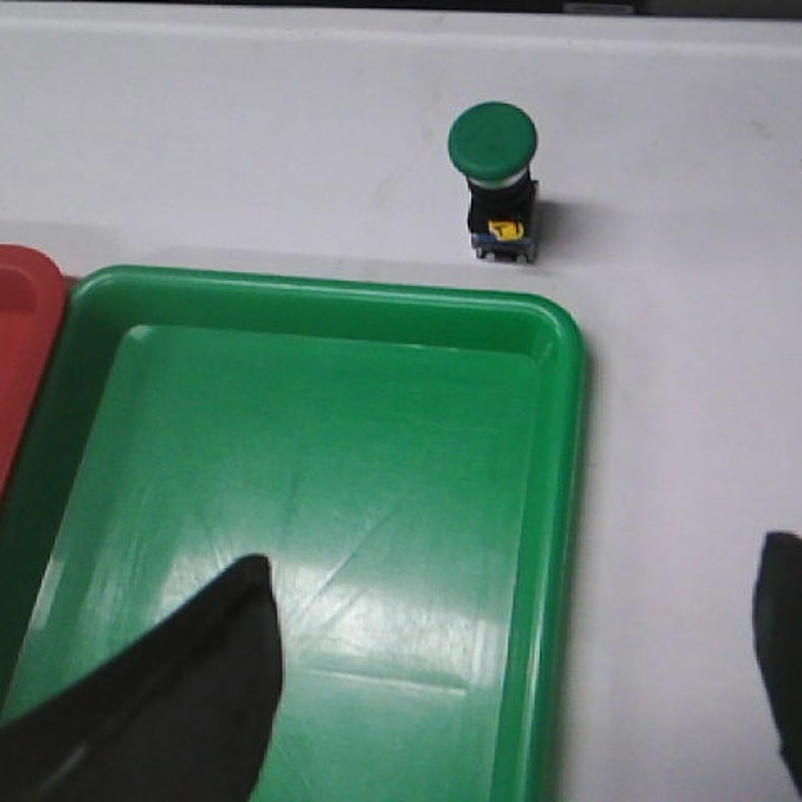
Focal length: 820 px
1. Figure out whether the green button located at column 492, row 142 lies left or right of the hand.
Left
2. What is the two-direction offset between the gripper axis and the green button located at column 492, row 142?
Left: 11 millimeters and up: 44 millimeters
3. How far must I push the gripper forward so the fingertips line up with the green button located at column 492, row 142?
259 millimeters
